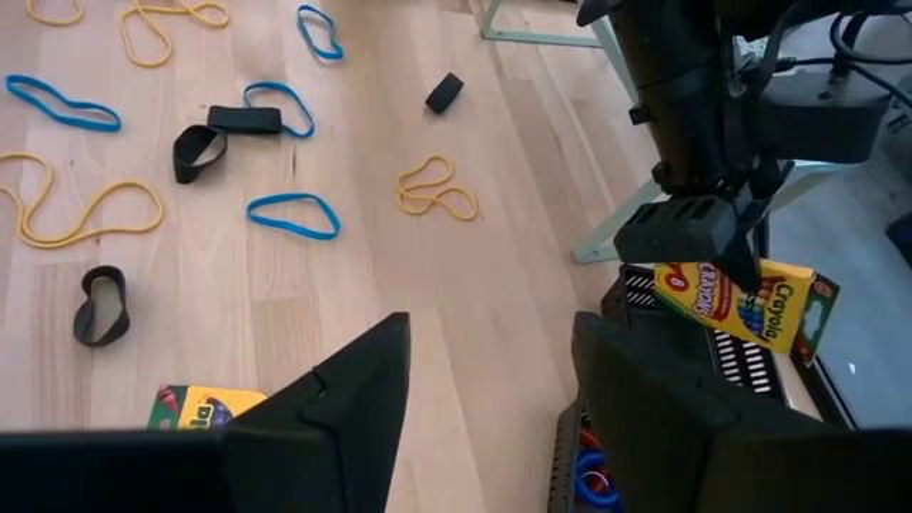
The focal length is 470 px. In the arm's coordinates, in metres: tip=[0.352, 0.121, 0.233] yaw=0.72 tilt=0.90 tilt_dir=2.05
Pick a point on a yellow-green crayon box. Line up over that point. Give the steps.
Yellow-green crayon box: pixel (774, 318)
Going straight down, the gripper lands at: (363, 447)
Error right in the picture: about 0.249 m
Error up in the picture: about 0.076 m
Picture right, in the arm's axes = (cos(yaw), sin(yaw)) = (cos(0.72), sin(0.72)) = (0.752, 0.659)
Picture up, in the arm's axes = (-sin(yaw), cos(yaw)) = (-0.659, 0.752)
Move = error right * picture right + error up * picture up = 0.249 * (0.752, 0.659) + 0.076 * (-0.659, 0.752) = (0.137, 0.221) m
New position = tip + move = (0.352, 0.121) + (0.137, 0.221) = (0.489, 0.342) m
Length of the move = sqrt(0.137^2 + 0.221^2) = 0.260 m
Lined up before the move (within 0.02 m)? 0.260 >= 0.02, so no
